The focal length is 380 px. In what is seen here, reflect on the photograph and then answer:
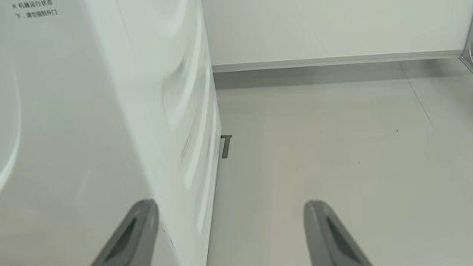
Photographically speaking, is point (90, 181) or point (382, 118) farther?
point (382, 118)

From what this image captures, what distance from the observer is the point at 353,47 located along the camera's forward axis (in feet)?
2.937

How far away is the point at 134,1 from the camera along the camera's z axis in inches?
13.29

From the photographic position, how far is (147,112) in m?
0.340

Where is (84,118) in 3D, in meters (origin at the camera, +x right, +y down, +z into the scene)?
(-0.119, -0.011, 0.288)

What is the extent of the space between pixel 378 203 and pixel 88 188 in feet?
1.608

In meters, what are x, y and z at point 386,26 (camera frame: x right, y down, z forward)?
(0.315, -0.223, 0.871)

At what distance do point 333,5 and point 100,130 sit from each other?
2.240 ft

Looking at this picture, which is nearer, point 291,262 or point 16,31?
point 16,31

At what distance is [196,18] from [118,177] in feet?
1.318

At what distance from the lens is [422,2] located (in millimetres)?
842

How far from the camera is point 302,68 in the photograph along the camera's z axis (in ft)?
3.466

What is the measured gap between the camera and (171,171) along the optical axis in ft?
1.308

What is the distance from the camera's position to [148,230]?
93 millimetres

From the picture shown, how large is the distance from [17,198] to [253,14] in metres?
0.654

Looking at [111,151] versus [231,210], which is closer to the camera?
[111,151]

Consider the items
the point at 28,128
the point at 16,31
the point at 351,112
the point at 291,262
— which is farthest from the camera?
the point at 351,112

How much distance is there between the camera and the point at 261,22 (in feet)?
2.848

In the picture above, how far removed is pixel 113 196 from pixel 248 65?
643mm

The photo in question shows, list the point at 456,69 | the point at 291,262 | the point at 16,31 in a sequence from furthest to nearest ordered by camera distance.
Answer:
the point at 456,69
the point at 291,262
the point at 16,31

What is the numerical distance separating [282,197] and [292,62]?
37.3 cm

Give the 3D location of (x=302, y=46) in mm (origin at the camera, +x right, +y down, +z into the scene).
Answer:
(143, -190, 897)

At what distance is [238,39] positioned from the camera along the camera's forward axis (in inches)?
35.14
